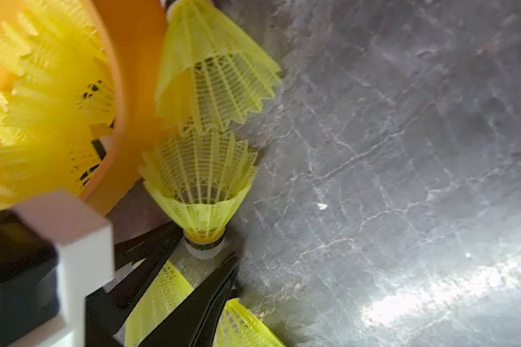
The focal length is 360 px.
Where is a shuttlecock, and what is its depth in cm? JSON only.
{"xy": [214, 43], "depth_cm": 16.4}
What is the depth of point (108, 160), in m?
0.188
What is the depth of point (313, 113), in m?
0.191
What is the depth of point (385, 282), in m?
0.193
